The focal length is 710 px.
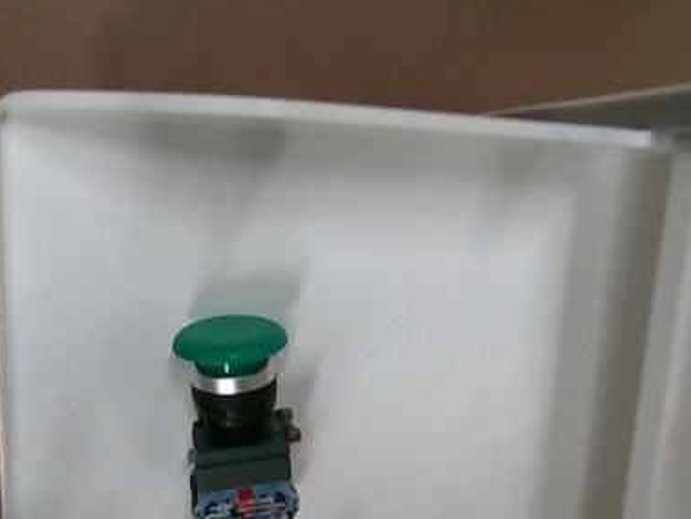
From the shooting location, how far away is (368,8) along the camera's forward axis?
333 mm

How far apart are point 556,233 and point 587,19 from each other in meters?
0.141

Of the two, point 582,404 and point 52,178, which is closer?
point 52,178

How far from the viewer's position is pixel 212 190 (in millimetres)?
244

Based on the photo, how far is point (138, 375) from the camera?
0.249 m

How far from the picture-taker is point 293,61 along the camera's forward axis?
0.328 meters

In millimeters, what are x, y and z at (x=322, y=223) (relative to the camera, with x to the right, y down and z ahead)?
(-8, -12, 257)

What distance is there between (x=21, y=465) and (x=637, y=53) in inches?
13.50

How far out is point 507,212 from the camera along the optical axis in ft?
0.896

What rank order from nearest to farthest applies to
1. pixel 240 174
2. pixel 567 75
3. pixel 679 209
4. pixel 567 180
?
1. pixel 679 209
2. pixel 240 174
3. pixel 567 180
4. pixel 567 75

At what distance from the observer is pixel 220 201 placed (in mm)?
245

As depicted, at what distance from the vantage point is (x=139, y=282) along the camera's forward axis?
242mm

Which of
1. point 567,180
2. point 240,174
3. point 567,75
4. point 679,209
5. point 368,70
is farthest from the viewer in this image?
point 567,75

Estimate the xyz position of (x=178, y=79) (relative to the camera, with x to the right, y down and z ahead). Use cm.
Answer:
(-7.4, -7.9, 31.6)

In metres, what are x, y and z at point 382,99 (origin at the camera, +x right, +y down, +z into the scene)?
(0.017, -0.075, 0.343)

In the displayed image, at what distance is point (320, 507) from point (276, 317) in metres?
0.085

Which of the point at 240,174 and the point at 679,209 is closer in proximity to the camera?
the point at 679,209

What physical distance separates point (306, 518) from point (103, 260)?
13.3cm

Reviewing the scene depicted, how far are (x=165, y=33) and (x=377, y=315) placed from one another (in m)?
0.155

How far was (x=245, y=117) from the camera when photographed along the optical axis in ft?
0.622

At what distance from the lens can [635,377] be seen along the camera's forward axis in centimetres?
27.2

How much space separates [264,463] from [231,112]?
0.115m

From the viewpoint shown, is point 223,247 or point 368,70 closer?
point 223,247
